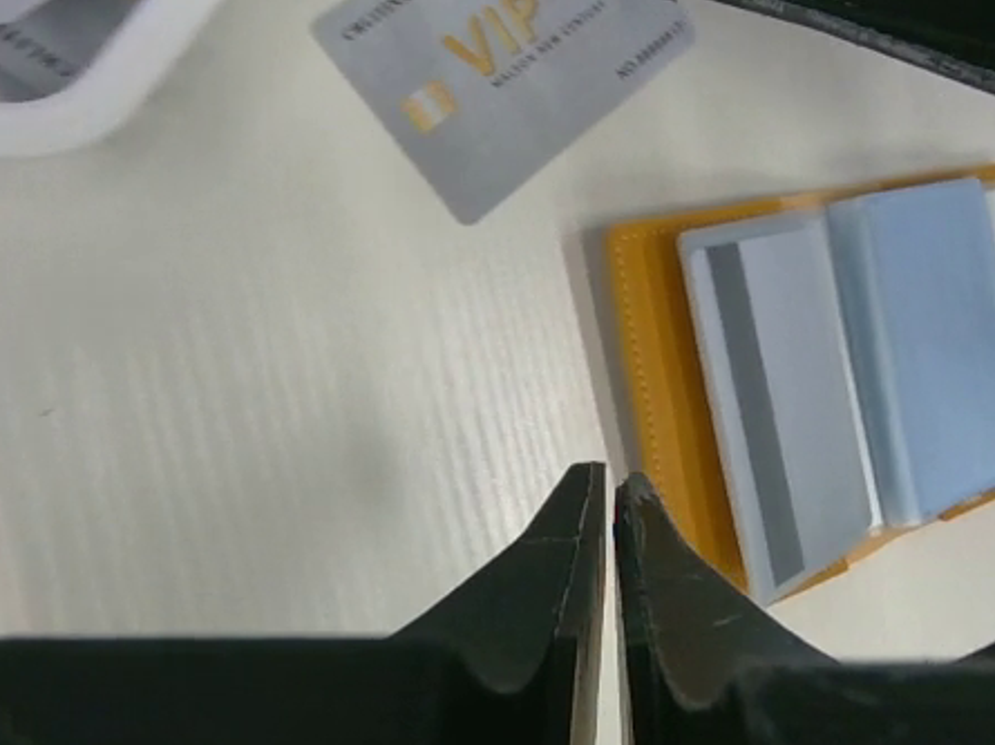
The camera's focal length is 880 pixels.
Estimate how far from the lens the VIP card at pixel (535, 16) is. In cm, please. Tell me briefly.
Depth: 20.7 cm.
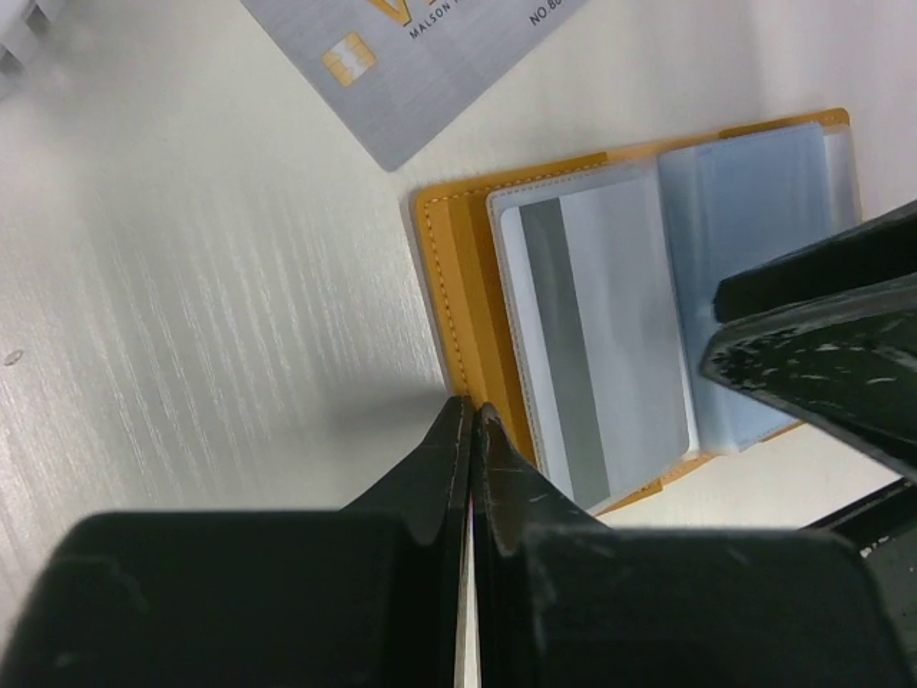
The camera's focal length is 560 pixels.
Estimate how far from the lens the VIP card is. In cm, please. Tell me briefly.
Depth: 13.7 cm.
